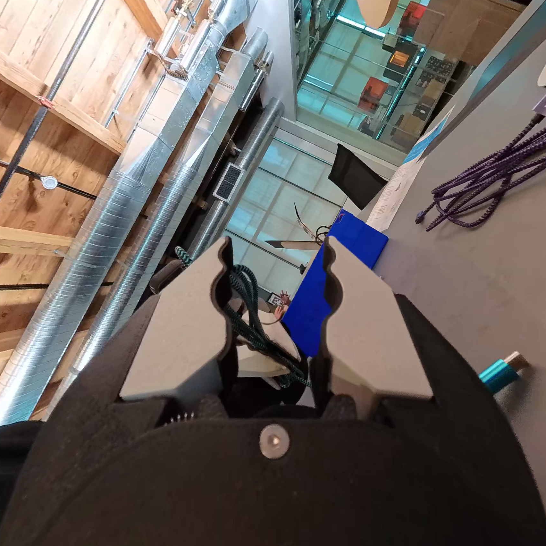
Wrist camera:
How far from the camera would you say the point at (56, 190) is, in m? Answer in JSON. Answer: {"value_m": 2.721}
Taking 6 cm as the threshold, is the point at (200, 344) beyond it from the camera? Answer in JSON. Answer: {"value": true}
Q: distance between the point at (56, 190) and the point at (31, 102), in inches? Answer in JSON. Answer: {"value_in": 33.5}
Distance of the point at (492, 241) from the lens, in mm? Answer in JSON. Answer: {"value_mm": 176}
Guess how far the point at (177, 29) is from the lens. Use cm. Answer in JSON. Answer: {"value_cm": 249.5}
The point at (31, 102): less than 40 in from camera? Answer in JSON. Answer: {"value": false}
